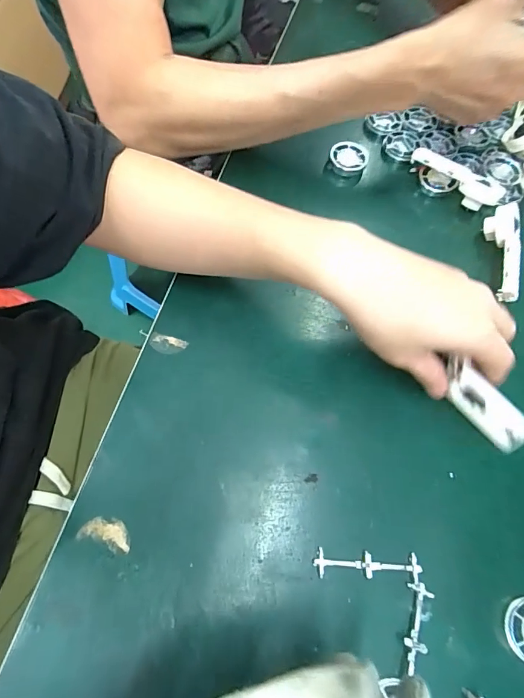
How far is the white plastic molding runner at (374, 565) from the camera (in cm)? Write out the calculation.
Edge pixels: (312, 562), (422, 569)
True span ≈ 7.4 cm
Span in the image = sqrt((422 - 312)^2 + (569 - 562)^2) = 110 px
Focal length ≈ 410 px
Depth = focal length * true span / span in the image = 410 * 7.4 / 110 = 27.6 cm
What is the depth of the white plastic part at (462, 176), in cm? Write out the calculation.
Edge pixels: (410, 160), (500, 203)
True span ≈ 9.7 cm
Span in the image = sqrt((500 - 410)^2 + (203 - 160)^2) = 100 px
Depth = focal length * true span / span in the image = 410 * 9.7 / 100 = 39.8 cm
